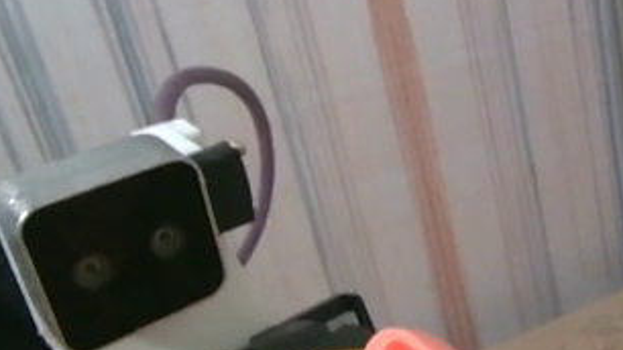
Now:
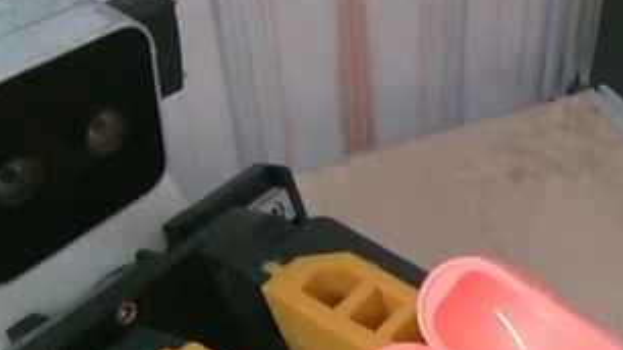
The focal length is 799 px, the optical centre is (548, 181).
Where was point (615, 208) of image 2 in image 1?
out of view
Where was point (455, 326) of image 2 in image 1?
moved
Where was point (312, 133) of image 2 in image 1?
hidden
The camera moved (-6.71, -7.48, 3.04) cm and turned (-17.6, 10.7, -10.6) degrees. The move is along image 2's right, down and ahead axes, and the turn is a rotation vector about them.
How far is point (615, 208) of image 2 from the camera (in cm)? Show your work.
Same point in image 1: out of view, so can't triangulate
Depth: about 73.5 cm
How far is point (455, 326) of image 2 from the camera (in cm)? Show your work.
Same point in image 1: it moved, so can't triangulate
Depth: about 14.6 cm
